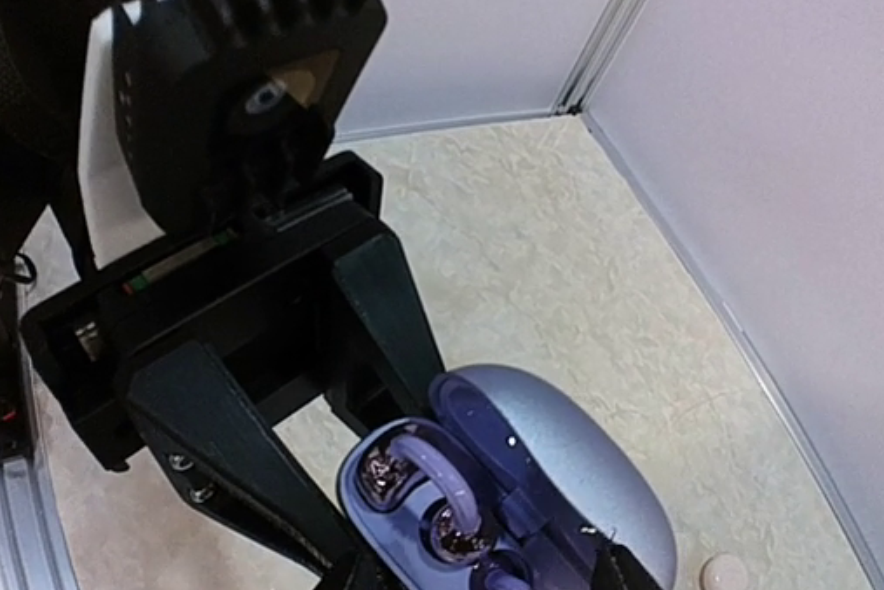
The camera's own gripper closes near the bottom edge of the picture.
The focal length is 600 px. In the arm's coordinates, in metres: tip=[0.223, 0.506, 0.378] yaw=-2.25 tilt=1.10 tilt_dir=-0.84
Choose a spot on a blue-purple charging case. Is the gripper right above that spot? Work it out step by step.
Blue-purple charging case: at (550, 477)
Spot straight below the gripper: (472, 581)
Error right in the picture: about 0.008 m
Error up in the picture: about 0.015 m
Picture right, in the arm's axes = (cos(yaw), sin(yaw)) = (cos(-2.25), sin(-2.25)) = (-0.628, -0.778)
Picture up, in the arm's axes = (-sin(yaw), cos(yaw)) = (0.778, -0.628)
Move = error right * picture right + error up * picture up = 0.008 * (-0.628, -0.778) + 0.015 * (0.778, -0.628) = (0.007, -0.016) m
Target = tip + move = (0.223, 0.506) + (0.007, -0.016) = (0.230, 0.490) m
Length of the move = sqrt(0.007^2 + (-0.016)^2) = 0.017 m
Lined up (within 0.02 m)? 0.017 < 0.02, so yes
